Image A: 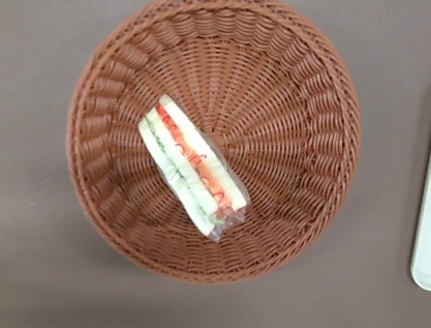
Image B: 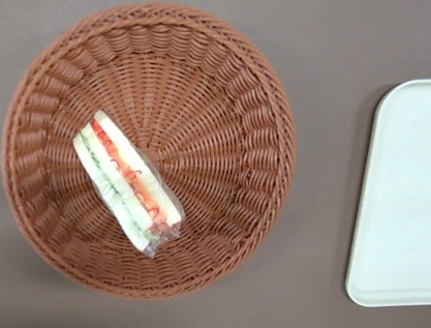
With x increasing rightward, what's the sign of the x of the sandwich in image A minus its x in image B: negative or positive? positive
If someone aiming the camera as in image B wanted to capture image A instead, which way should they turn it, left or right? left
